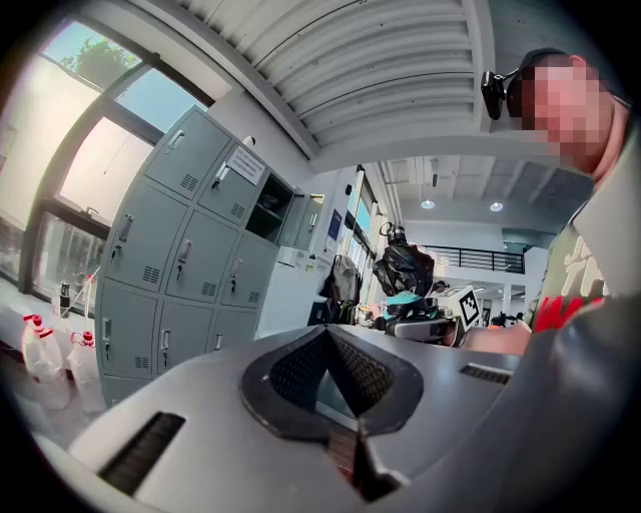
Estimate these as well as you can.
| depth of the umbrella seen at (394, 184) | not visible |
| the point at (395, 132) vs the point at (360, 245) nearer | the point at (395, 132) |
